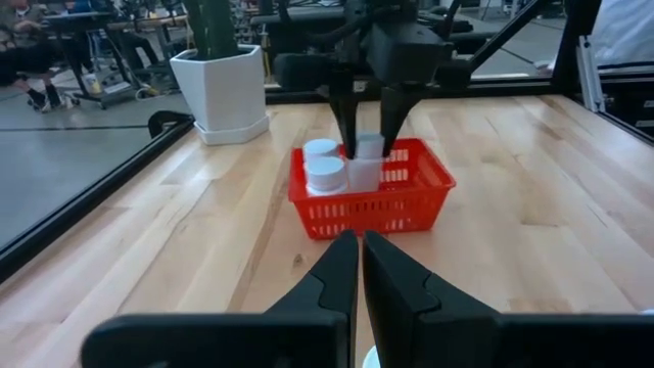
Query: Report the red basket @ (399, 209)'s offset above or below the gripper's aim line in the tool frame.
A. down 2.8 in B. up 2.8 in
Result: A
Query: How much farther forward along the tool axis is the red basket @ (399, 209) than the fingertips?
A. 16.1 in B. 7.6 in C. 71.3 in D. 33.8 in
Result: B
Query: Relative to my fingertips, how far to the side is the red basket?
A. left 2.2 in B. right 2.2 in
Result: B
